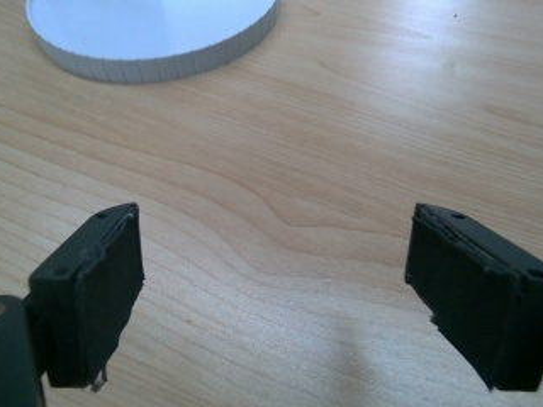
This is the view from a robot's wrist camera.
Q1. Which is nearer to us in this shot, the spot at column 340, row 268 or the spot at column 158, row 144?
A1. The spot at column 340, row 268 sits closer.

Q2. How far away from the viewer does the spot at column 333, row 194 sit? (in inches)
A2. Somewhere near 6.7 inches.

Q3. How far does the spot at column 333, row 194 sit from the spot at column 158, row 144? (in inches)
A3. Around 3.5 inches.

Q4. distance camera the spot at column 425, row 382
(in inches)
A4. I'd estimate 5.1 inches.

